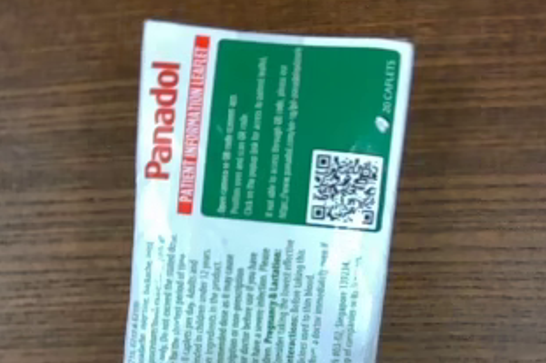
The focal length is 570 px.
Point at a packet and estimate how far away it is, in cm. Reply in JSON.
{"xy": [274, 111], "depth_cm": 10.4}
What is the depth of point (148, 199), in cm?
10.6
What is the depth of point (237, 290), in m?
0.10
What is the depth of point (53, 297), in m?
0.14
